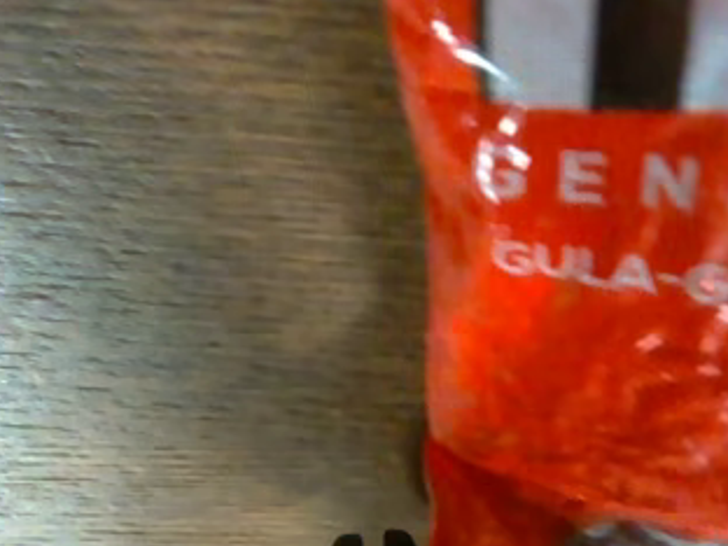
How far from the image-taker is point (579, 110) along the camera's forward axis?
62 millimetres

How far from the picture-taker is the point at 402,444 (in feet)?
0.32

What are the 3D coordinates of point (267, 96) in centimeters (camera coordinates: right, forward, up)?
(-0.9, 7.5, 1.7)

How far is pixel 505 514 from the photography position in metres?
0.09

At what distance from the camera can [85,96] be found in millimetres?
76

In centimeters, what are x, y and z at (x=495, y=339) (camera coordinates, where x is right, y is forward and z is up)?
(1.3, 7.5, -0.7)

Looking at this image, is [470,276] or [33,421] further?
[33,421]

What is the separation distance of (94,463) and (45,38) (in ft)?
0.19

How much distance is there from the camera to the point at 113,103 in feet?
0.25

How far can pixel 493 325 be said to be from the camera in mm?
75

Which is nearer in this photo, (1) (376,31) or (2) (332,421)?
(1) (376,31)

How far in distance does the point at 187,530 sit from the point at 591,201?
0.252ft

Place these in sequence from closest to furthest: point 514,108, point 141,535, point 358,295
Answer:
point 514,108 → point 358,295 → point 141,535

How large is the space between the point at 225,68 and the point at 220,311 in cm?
2.9

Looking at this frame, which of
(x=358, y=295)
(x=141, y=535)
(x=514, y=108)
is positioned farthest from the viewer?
(x=141, y=535)

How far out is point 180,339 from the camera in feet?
0.30

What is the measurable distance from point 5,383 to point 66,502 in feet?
0.07

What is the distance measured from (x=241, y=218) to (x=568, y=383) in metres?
0.04

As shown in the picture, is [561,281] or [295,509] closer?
[561,281]

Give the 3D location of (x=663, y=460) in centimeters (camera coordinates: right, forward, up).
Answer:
(3.3, 8.0, -2.0)

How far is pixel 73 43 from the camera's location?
0.07m

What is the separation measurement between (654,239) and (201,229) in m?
0.05

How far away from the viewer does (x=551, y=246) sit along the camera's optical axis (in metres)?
0.07
